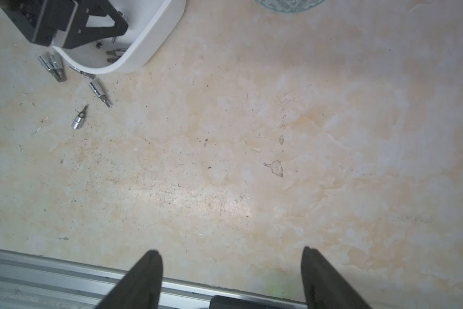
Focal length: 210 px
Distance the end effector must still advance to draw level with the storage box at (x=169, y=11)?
~7.6 in
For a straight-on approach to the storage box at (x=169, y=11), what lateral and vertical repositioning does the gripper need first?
left: 2.8 in and up: 3.8 in
